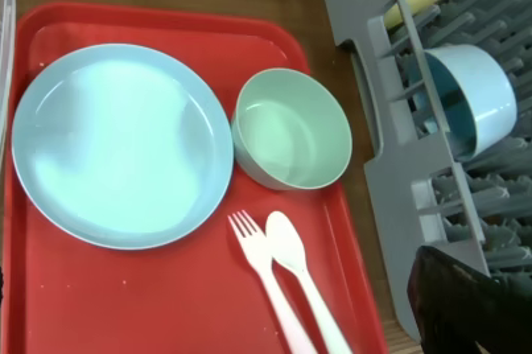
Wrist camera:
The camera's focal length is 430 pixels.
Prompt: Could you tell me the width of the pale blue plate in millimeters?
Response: About 185 millimeters.

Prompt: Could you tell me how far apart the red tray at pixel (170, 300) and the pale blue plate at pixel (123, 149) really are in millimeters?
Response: About 129 millimeters.

